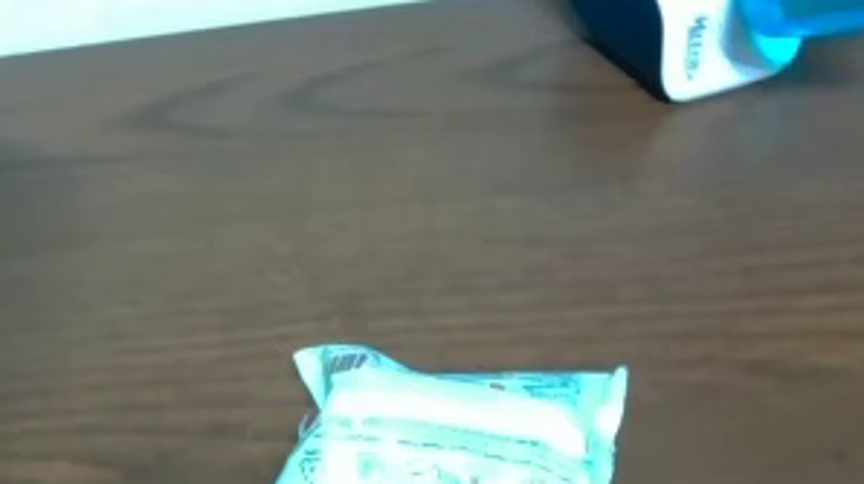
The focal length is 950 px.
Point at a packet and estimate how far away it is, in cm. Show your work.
Location: (456, 456)
Edges: (304, 437), (613, 461)
Size in pixels = sqrt((613 - 304)^2 + (461 - 437)^2) = 310 px
True size ≈ 10.8 cm
Distance = focal length * true size / size in pixels = 950 * 10.8 / 310 = 33.1 cm
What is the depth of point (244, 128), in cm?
50.7
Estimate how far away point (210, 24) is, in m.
0.591
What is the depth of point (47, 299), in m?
0.422
